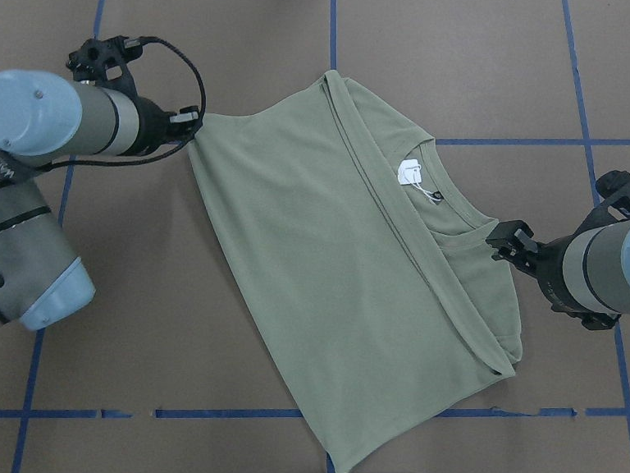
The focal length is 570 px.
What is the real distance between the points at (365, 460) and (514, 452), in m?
0.195
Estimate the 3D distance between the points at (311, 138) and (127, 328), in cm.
38.3
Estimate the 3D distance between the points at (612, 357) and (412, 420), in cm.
29.2
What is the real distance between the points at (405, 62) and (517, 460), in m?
0.617
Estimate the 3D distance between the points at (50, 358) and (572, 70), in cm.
90.3
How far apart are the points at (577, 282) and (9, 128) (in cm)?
51.0
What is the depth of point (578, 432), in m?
0.755
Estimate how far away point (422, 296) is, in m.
0.805
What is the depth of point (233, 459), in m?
0.735
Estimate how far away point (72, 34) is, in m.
0.971
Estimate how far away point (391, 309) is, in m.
0.798
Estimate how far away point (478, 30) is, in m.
0.977
